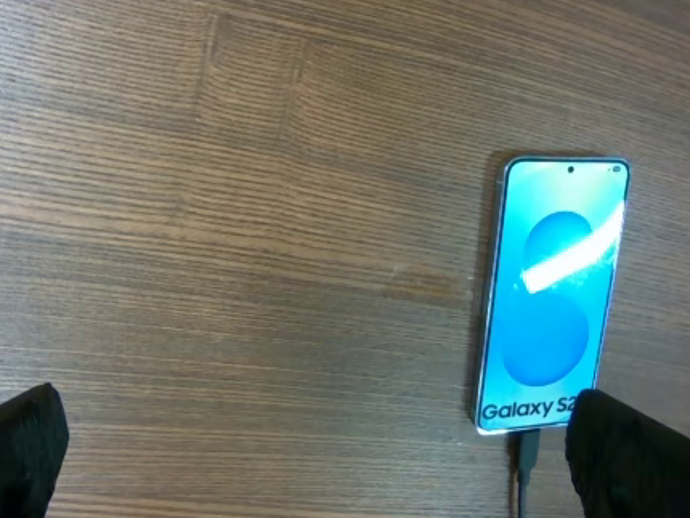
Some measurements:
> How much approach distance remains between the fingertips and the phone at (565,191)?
16.3 cm
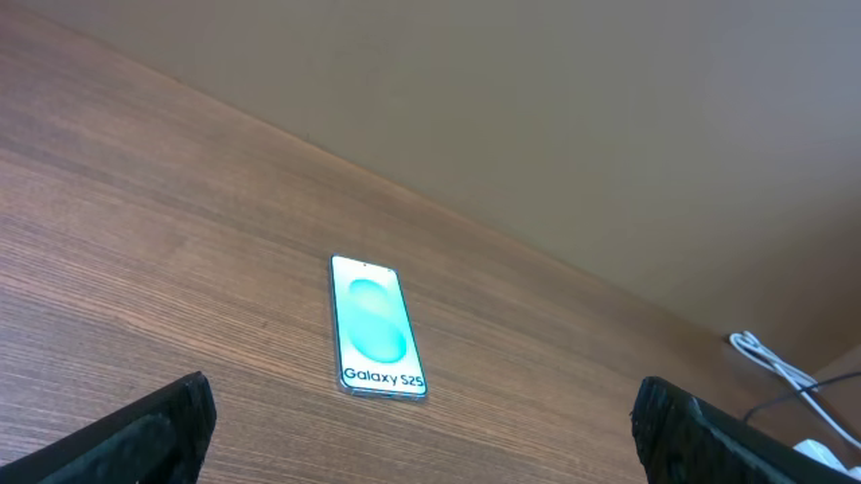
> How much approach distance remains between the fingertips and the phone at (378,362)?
18.3 cm
